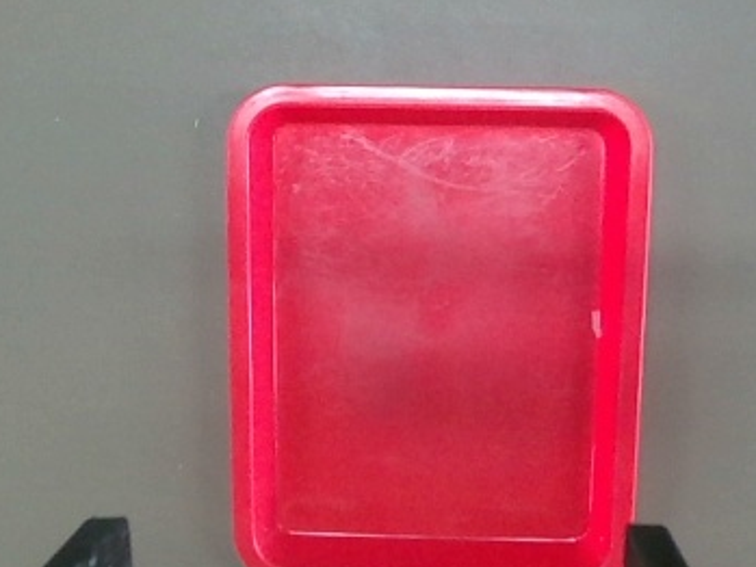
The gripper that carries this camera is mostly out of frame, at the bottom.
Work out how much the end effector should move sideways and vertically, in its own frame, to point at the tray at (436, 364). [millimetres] Move the gripper 12 mm right and 74 mm down.
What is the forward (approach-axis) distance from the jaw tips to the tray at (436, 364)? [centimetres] 40.0 cm along the approach axis.
